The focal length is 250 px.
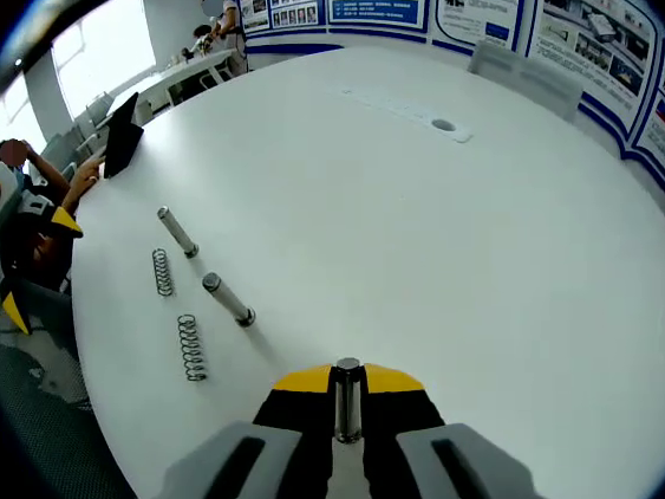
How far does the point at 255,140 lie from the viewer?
33.4cm

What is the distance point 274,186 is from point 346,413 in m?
0.230

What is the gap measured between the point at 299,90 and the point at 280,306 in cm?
48.0

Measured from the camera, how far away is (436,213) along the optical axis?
0.227m

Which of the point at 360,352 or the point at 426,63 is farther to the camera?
the point at 426,63

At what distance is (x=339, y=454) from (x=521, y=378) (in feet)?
0.467

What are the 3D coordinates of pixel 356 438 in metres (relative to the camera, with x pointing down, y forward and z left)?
(0.115, 0.120, -0.012)

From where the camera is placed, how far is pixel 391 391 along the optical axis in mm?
78

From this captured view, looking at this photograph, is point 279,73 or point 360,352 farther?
point 279,73

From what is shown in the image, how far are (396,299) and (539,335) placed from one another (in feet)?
0.435

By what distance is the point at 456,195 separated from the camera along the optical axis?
241 millimetres

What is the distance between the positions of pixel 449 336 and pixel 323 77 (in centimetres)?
62.1

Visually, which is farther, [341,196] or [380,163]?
[380,163]

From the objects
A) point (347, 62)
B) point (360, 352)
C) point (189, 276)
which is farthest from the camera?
point (347, 62)

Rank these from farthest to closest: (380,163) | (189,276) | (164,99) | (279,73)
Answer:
1. (164,99)
2. (279,73)
3. (380,163)
4. (189,276)

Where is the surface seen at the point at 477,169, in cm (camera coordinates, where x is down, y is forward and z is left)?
(-10.3, 26.9, -18.5)

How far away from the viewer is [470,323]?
6.37 inches

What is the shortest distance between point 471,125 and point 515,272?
0.296 metres

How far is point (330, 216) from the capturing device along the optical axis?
23.1 cm

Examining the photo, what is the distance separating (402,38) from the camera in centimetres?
157.4

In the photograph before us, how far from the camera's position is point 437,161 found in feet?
0.911

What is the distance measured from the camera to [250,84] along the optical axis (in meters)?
0.545

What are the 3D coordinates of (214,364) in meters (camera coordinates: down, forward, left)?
(0.085, 0.157, 0.089)
